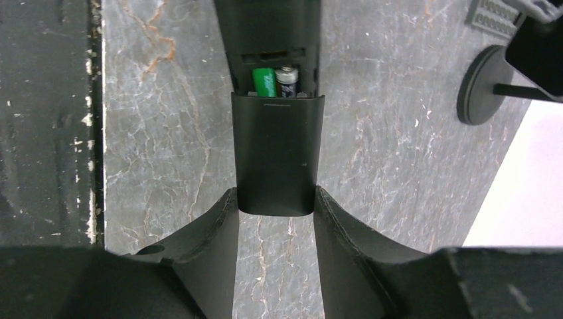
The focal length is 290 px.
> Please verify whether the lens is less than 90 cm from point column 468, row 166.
Yes.
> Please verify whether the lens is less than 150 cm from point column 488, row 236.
Yes.
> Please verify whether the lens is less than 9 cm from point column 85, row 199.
No.
